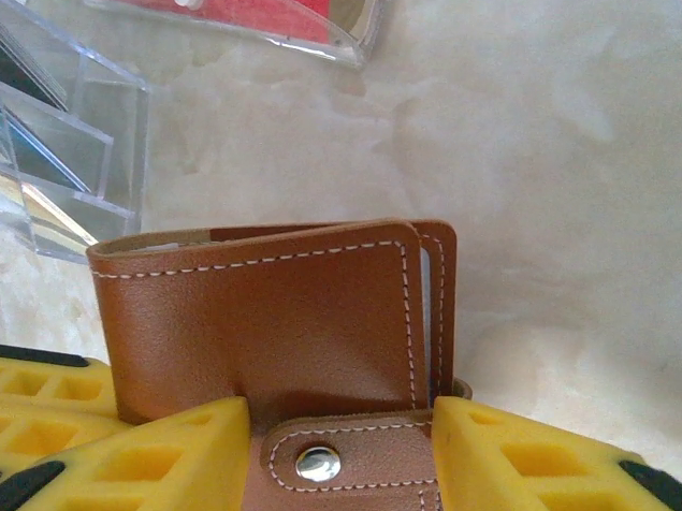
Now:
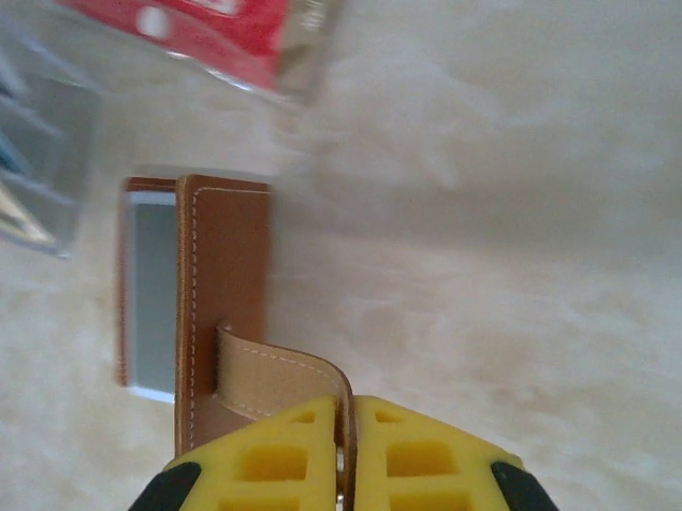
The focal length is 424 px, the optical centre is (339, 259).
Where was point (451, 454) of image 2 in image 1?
on the gripper
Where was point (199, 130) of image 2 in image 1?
[248, 112]
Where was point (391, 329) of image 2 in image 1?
[516, 350]
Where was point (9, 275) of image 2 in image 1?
[91, 292]
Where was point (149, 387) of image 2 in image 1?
hidden
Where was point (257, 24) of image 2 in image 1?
out of view
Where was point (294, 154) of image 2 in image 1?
[363, 122]
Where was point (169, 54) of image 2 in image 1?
[208, 26]
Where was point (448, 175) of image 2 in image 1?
[594, 119]
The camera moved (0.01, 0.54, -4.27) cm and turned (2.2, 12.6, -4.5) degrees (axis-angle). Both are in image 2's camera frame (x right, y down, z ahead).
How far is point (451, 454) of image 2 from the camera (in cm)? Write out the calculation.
In image 1: it moves with the camera, so can't triangulate
Estimated depth ≈ 6.7 cm
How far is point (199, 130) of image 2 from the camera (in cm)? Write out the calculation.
In image 1: (248, 112)
Lens distortion: small
Without the rotation = (248, 112) rotated by (-2.2, -12.6, 4.5) degrees = (158, 109)
Disparity in x = 158 − 199 = -41 px
Pixels from centre = 158 − 339 = -181 px
Depth = (focal length × move right − pixels from centre × move ahead) / disparity = (424 × 0.01 − (-181) × (-4.27)) / (-41) = (4.24 − 772.87) / (-41) = -768.63 / (-41) = 18.7 cm
